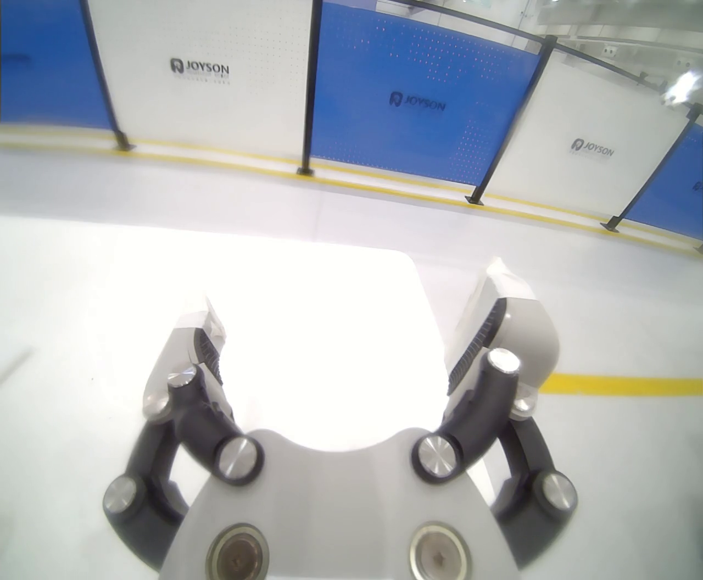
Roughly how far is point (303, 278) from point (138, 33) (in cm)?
230.2

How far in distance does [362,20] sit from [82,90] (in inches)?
79.56

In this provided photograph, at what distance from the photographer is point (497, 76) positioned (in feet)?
5.410

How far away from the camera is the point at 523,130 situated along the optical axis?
1.869 meters

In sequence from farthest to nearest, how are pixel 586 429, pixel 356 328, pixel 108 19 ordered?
pixel 108 19
pixel 586 429
pixel 356 328

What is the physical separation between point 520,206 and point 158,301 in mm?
2723

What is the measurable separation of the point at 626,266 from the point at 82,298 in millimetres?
3024

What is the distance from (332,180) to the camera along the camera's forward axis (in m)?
2.051

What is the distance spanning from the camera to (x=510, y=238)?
192.1cm

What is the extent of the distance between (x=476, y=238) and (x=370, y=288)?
1.718 metres

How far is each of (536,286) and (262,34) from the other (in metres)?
2.292

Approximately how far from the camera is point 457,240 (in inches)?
70.18

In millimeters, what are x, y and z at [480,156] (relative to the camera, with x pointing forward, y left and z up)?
(2001, -1060, 960)

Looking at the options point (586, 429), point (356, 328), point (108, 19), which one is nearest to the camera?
point (356, 328)

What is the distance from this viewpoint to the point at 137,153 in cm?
197.1

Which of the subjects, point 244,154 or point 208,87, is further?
point 244,154

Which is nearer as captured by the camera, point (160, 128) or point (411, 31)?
point (411, 31)

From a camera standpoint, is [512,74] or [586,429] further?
[512,74]

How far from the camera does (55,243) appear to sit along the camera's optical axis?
1.234 feet

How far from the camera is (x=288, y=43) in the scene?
158.2 centimetres

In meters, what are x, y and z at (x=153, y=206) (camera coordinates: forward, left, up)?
(1.553, 1.136, 0.442)

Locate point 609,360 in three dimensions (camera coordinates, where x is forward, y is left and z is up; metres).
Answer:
(1.286, -1.398, -0.421)

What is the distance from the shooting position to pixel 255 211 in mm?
1649
